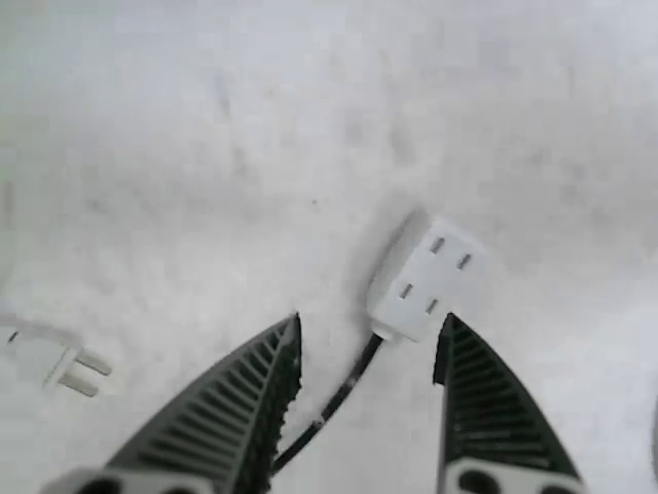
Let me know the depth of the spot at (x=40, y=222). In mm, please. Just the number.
182
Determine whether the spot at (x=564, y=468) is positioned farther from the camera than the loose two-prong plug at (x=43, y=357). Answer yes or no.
No.
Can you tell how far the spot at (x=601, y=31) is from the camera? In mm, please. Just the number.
155
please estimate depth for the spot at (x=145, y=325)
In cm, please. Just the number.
19.8
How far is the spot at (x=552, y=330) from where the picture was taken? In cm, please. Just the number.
19.9
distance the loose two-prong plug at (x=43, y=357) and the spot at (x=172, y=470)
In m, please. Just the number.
0.158
